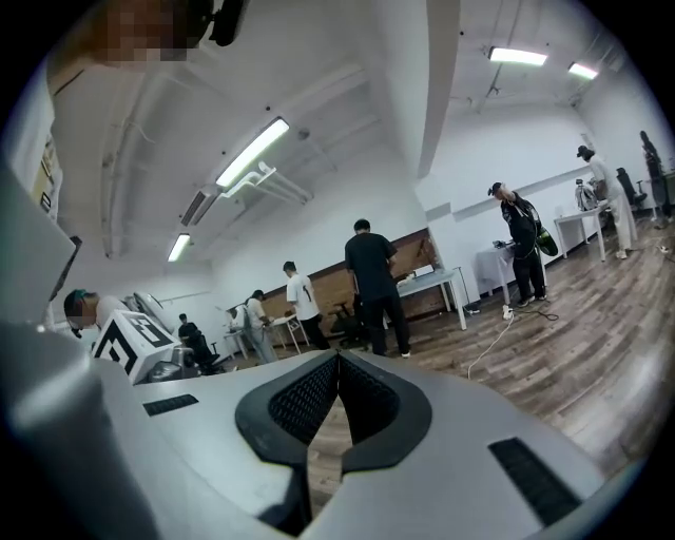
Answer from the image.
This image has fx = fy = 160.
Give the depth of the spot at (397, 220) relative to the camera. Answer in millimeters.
2272
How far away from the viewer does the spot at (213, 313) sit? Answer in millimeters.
3395
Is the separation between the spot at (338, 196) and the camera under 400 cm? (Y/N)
Y
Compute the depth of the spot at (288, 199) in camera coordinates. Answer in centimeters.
242
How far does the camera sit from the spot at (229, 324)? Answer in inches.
137
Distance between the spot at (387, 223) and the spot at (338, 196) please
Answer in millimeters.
936
